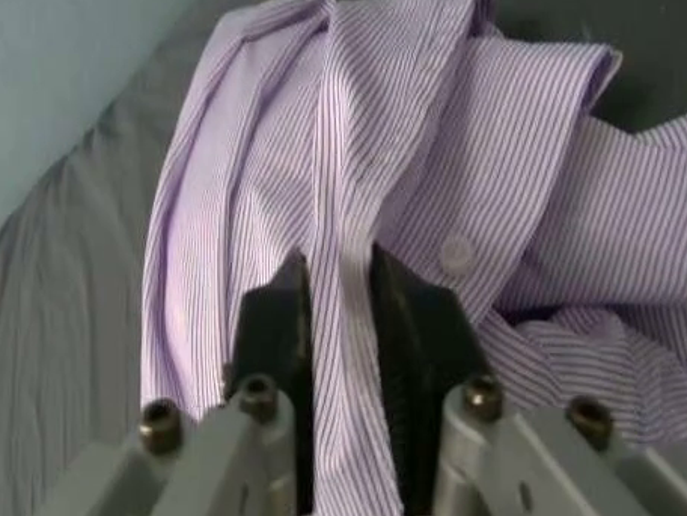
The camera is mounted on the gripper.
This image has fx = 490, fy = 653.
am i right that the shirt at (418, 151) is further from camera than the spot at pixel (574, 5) no
